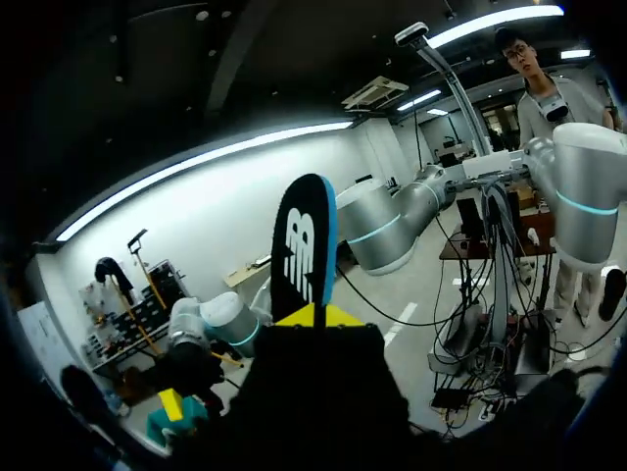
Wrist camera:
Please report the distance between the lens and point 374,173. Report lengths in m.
about 4.91 m
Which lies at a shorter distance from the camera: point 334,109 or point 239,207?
point 239,207
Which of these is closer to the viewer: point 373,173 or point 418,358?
point 418,358
